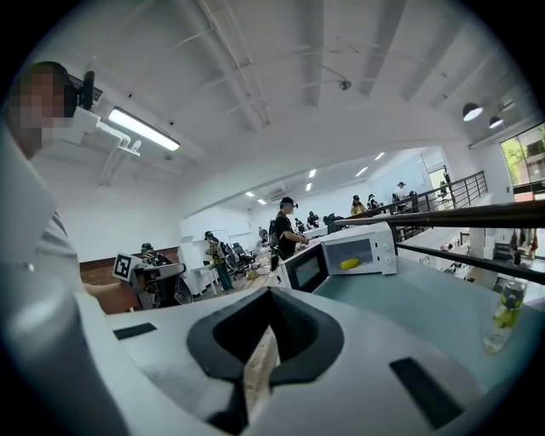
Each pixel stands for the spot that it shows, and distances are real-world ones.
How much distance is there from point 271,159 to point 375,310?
2602mm

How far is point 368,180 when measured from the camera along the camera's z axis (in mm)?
5001

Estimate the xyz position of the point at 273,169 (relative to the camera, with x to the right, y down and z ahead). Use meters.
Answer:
(0.020, -0.986, 2.397)

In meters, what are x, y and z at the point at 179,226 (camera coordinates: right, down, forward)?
(-2.299, 0.156, 2.757)

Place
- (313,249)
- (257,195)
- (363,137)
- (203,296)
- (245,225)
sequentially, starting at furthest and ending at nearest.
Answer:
(245,225) > (257,195) > (203,296) > (363,137) > (313,249)

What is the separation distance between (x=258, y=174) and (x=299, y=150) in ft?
3.096

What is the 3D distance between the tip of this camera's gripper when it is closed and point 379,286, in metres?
0.684

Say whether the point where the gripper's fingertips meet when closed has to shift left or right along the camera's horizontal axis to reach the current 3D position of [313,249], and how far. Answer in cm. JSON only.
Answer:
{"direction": "right", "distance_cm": 24.4}

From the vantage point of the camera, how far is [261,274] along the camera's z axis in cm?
367.7

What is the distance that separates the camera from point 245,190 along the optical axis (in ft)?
8.286

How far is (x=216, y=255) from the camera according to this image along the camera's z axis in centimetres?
288.8

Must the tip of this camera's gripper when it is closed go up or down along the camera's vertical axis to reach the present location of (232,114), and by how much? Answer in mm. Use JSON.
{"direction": "up", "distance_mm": 2003}

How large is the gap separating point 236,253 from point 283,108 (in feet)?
14.120

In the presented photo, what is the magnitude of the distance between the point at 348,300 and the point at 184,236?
3422 millimetres

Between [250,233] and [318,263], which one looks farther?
[250,233]

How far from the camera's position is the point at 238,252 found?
4.355m

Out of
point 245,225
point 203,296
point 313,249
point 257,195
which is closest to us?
point 313,249

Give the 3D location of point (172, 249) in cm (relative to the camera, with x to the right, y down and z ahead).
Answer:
(-239.9, 68.2, 258.4)

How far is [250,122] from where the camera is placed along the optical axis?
2.115m

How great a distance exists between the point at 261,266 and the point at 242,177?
298.3 centimetres

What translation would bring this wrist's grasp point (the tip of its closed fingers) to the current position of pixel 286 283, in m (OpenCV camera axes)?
(0.072, 0.240, 0.459)

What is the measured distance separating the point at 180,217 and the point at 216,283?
211.3 cm

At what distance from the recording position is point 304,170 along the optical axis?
233.8 centimetres

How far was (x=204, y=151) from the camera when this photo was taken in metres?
2.515

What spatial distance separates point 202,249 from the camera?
3.338m

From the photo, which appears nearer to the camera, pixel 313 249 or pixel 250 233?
pixel 313 249
